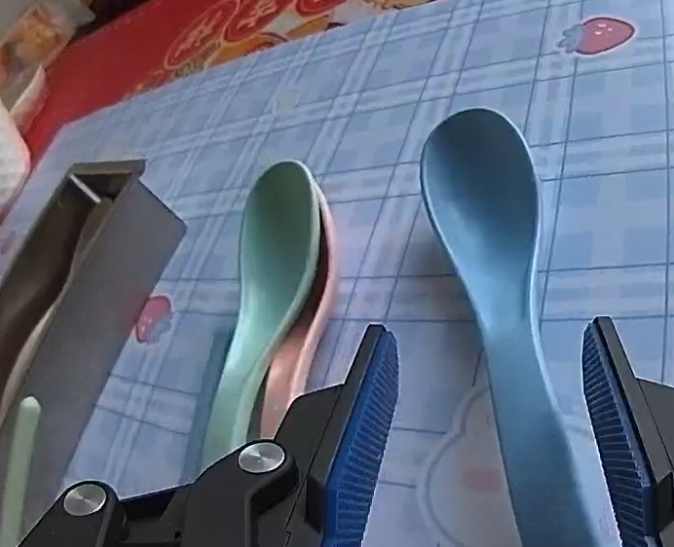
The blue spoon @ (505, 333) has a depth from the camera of 0.145 metres.
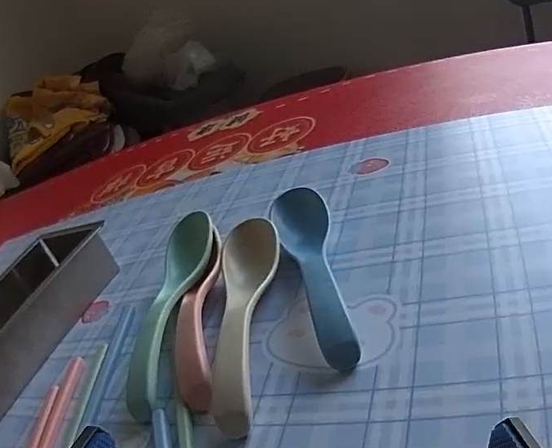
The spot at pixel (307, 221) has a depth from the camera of 0.303 metres.
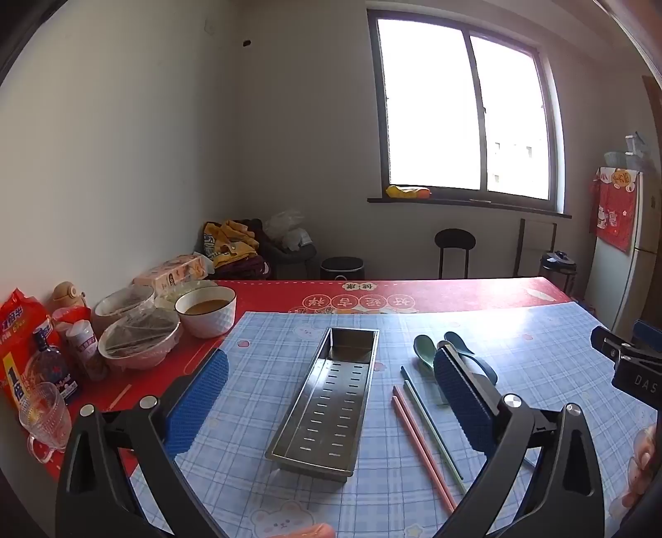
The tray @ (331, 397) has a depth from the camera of 0.351 metres.
